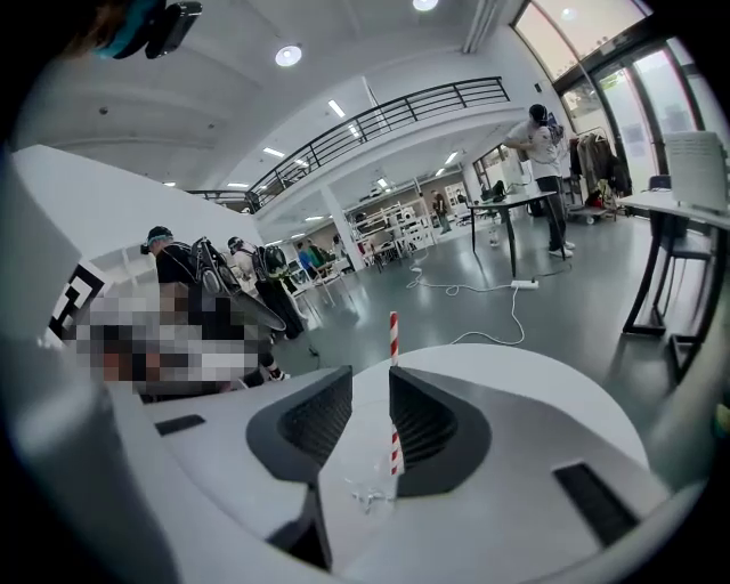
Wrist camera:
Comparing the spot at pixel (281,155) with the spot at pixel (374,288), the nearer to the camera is the spot at pixel (374,288).
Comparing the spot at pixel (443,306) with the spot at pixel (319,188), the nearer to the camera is the spot at pixel (443,306).
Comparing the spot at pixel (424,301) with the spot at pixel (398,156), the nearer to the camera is the spot at pixel (424,301).
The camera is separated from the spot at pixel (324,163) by 358 cm.
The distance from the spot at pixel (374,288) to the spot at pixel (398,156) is 331 cm.
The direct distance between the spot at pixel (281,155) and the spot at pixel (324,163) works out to 430 cm.
